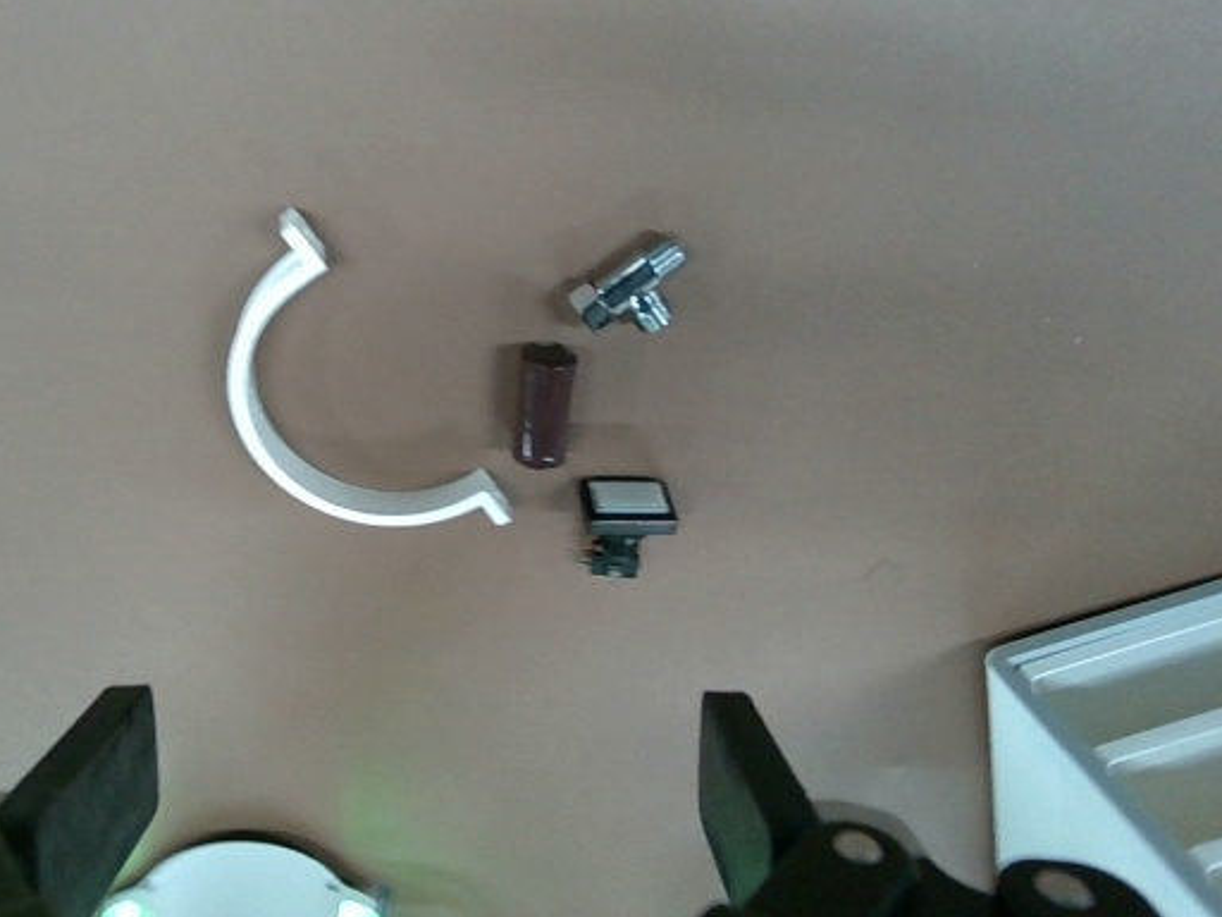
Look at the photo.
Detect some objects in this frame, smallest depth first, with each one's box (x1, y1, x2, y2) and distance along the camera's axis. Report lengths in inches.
- white curved plastic part: [227, 208, 513, 528]; 17.1 in
- metal pipe fitting: [568, 239, 687, 332]; 17.9 in
- dark brown cylinder: [513, 341, 578, 470]; 18.3 in

